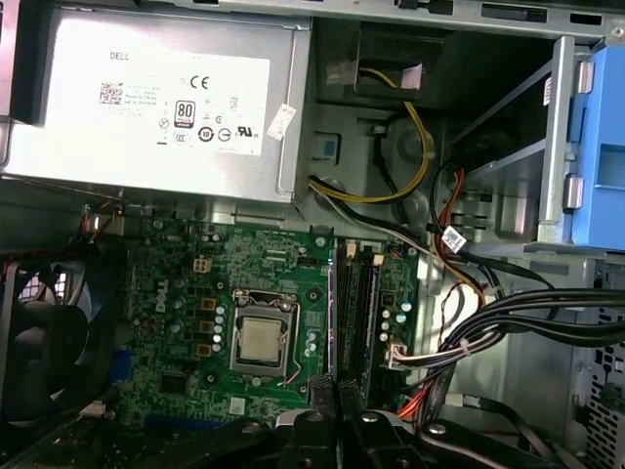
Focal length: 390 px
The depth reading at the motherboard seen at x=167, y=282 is 31 cm.
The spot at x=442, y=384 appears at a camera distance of 25 cm.
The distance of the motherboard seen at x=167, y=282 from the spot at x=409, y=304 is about 19 cm.
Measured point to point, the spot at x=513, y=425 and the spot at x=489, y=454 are 27 cm apart.
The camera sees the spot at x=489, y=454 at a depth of 9 cm.
